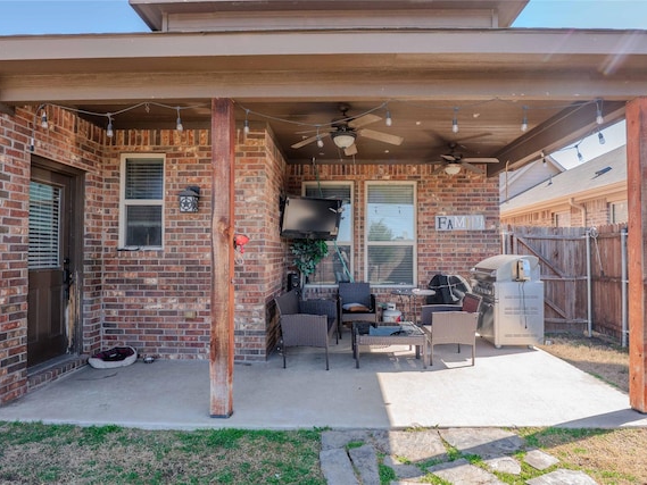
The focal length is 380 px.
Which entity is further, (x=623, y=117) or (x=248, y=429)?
(x=623, y=117)

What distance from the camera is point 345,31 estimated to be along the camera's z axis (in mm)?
2938

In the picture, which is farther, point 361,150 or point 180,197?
point 361,150

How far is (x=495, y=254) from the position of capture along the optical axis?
650cm

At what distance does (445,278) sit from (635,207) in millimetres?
3248

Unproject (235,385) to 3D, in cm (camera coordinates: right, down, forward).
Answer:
(-89, 146, 393)

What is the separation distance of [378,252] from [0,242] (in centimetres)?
500

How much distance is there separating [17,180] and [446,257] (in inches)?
229

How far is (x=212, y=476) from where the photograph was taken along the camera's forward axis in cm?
241

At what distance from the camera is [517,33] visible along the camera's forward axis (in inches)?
115

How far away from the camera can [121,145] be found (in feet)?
16.5

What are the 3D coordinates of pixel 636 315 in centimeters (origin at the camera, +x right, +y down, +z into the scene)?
(270, 63, 323)

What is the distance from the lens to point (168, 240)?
4937 millimetres

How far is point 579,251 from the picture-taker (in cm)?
656

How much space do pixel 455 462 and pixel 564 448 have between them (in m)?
0.85

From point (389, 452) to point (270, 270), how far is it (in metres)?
2.93

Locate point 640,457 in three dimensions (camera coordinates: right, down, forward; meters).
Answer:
(2.16, 1.46, 2.54)

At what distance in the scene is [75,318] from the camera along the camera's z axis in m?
4.64

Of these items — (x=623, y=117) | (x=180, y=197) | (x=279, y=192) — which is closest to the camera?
(x=623, y=117)

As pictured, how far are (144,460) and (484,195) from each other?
20.0ft

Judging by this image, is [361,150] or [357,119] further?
[361,150]

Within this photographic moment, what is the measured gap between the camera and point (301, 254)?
6.58m

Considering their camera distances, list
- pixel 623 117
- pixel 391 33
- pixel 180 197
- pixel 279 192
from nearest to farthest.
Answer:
pixel 391 33, pixel 623 117, pixel 180 197, pixel 279 192
